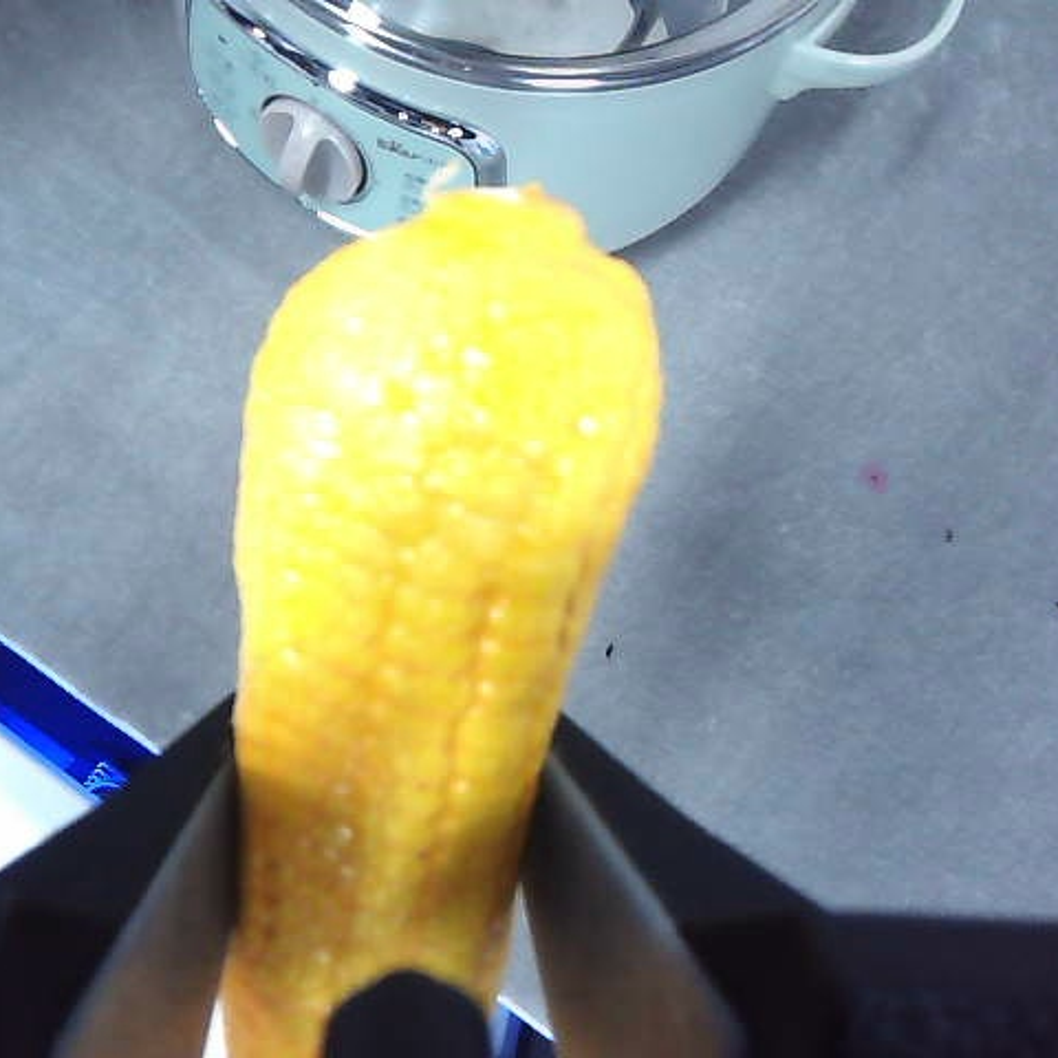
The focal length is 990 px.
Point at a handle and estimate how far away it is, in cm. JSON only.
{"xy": [814, 67], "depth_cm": 31.5}
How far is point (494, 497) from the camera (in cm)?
8.9
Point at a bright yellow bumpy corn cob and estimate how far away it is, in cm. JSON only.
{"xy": [452, 408], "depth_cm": 8.7}
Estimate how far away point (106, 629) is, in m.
0.380
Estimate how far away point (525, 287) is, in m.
0.090
